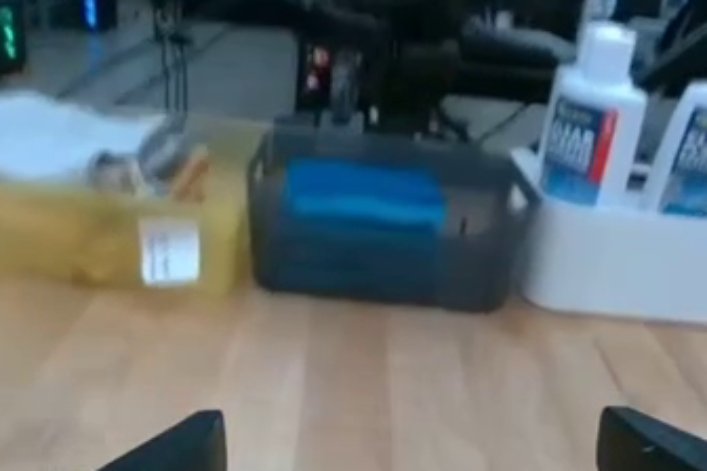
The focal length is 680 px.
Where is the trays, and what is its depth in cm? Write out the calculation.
Pixel: (390, 242)
Opposite edges: (250, 204), (522, 233)
Size in the image = sqrt((522 - 250)**2 + (233 - 204)**2) = 274 px
Physical size ~ 17.8 cm
Depth = focal length * physical size / size in the image = 680 * 17.8 / 274 = 44.2 cm
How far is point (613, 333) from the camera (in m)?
0.472
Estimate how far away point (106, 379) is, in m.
0.366
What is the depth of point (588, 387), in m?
0.405
